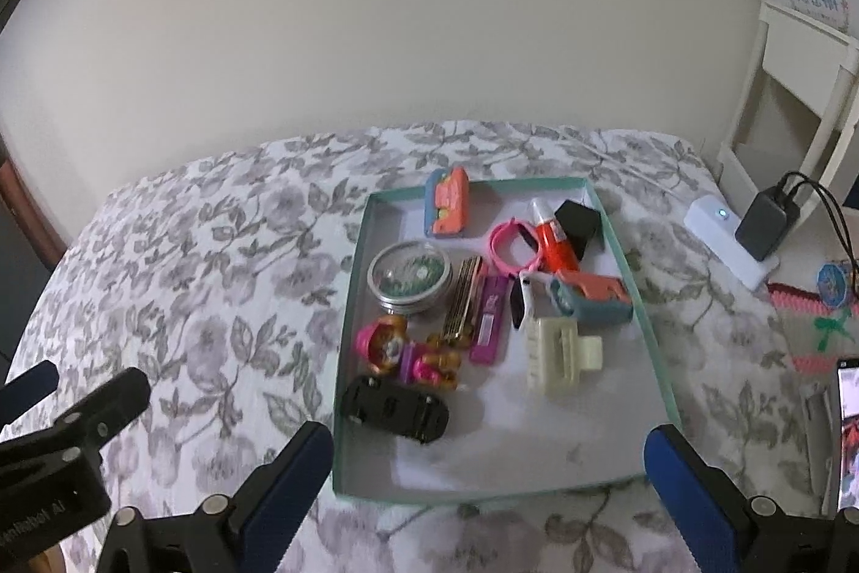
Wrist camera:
Ignore everything else; how wide is the black toy car?
approximately 35 mm
Which one is less deep in the scene, the flowered bedspread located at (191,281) or the pink doll?
the pink doll
Is it the black toy car or the white power strip that's farther from the camera?
the white power strip
